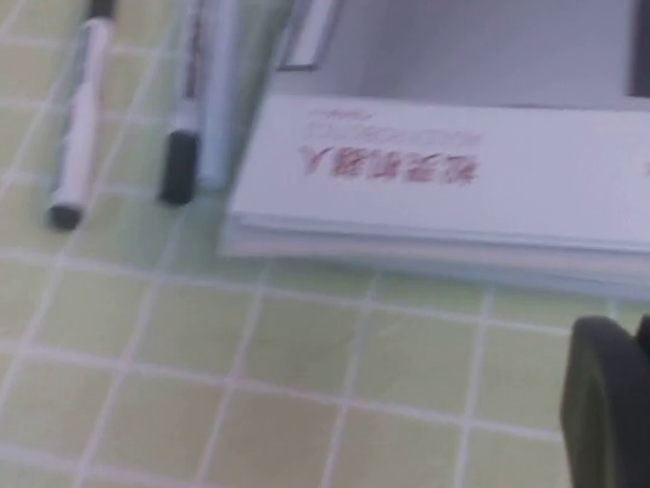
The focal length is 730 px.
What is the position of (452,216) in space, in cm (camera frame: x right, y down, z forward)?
(4.4, -1.0, 25.3)

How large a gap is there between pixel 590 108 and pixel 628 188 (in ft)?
0.112

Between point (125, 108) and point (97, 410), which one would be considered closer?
point (97, 410)

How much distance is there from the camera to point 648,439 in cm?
8.1

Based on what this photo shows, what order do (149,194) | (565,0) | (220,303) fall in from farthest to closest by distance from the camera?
(149,194) > (220,303) > (565,0)

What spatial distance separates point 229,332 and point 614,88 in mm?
179

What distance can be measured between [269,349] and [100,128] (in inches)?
5.99

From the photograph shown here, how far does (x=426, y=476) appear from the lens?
0.272 m

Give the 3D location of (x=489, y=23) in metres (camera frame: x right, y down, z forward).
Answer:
(0.064, -0.086, 0.287)

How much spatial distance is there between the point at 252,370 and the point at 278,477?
44 millimetres

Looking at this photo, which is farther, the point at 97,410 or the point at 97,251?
the point at 97,251

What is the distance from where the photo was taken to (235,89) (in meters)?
0.366

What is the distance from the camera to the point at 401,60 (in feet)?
0.940

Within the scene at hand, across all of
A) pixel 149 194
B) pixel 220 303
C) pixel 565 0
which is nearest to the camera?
pixel 565 0

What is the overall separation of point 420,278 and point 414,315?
17 millimetres

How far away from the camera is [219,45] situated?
369 mm

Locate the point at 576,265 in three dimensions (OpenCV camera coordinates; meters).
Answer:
(0.085, 0.007, 0.250)

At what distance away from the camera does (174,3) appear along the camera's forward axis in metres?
0.404

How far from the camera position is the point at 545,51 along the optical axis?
0.908ft

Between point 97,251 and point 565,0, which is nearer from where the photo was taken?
point 565,0

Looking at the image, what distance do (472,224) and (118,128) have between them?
0.665 ft

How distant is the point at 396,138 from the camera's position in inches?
10.68

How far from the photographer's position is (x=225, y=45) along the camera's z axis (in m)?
0.369
